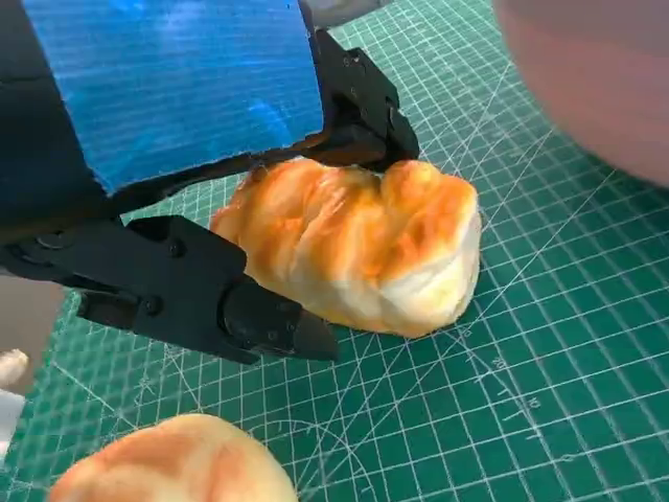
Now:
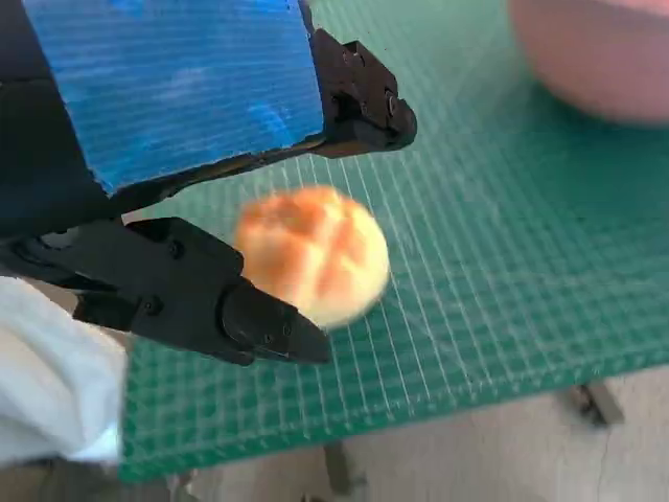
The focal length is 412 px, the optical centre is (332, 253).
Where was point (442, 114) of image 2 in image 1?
hidden
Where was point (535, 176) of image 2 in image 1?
[615, 310]
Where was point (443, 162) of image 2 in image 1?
hidden
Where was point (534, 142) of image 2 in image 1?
[604, 239]
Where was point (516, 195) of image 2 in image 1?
[582, 355]
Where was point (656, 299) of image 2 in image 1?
out of view
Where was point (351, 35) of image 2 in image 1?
hidden
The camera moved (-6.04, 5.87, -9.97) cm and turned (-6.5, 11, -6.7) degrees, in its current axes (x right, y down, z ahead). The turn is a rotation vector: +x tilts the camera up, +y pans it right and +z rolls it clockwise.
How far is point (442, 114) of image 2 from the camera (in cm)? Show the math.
Same point in image 1: hidden, so can't triangulate
Estimated depth ≈ 28.7 cm
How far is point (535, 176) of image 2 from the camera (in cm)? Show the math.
Same point in image 1: (615, 310)
Lens distortion: small
With the camera's turn undone = (615, 310) rotated by (6.5, -11, 6.7) degrees = (504, 284)
Disparity in y = 284 - 176 = 108 px
Pixels from centre = 284 - 253 = 31 px
Depth = (focal length * move down - pixels from centre * move ahead) / disparity = (412 * 5.87 - 31 * (-9.97)) / 108 = (2418.44 - (-309.07)) / 108 = 2727.51 / 108 = 25.3 cm
